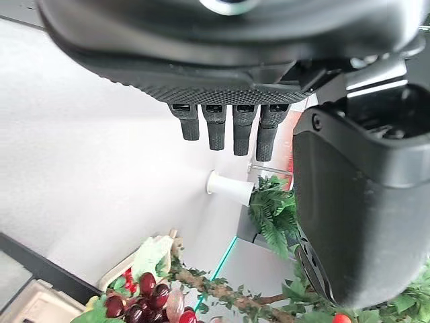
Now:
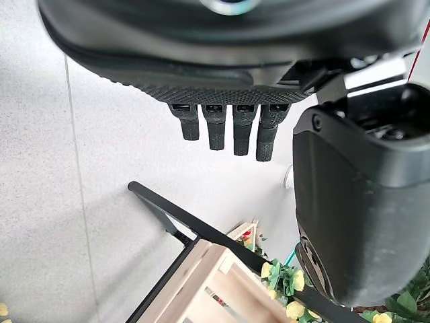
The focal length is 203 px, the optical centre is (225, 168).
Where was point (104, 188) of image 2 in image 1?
out of view
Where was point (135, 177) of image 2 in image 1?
out of view
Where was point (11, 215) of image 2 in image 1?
out of view
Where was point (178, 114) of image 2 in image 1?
on the gripper
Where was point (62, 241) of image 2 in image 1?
out of view
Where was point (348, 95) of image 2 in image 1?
on the gripper
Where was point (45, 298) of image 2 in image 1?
out of view
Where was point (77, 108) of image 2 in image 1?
out of view
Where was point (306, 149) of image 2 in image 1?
on the gripper
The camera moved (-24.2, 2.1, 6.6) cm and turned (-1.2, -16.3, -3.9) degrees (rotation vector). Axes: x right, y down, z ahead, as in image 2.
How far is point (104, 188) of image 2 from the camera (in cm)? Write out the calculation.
Match in image 1: out of view, so can't triangulate
Estimated depth ≈ 56.5 cm
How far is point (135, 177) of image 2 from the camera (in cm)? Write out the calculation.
Match in image 1: out of view, so can't triangulate
Estimated depth ≈ 63.5 cm
